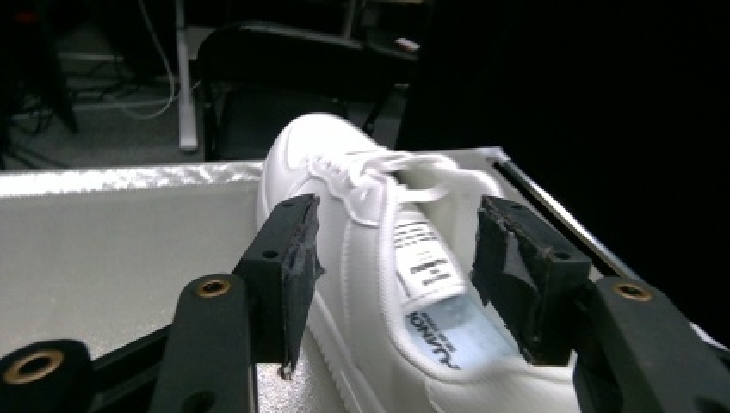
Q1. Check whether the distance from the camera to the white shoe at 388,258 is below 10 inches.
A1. yep

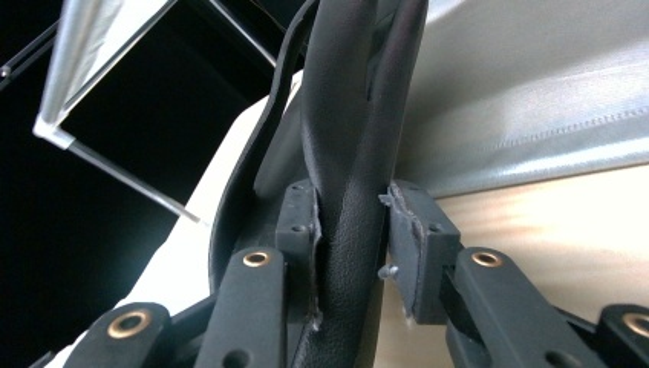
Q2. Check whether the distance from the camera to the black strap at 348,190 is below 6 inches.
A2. yep

